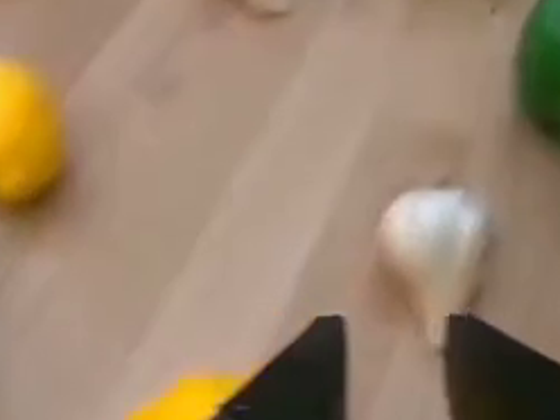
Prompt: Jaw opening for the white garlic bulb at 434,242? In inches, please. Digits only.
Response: 1.7

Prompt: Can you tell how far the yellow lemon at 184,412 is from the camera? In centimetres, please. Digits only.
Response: 23.5

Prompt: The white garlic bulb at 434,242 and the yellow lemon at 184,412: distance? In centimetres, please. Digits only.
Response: 11.4

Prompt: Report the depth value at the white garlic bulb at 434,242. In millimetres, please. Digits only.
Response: 285

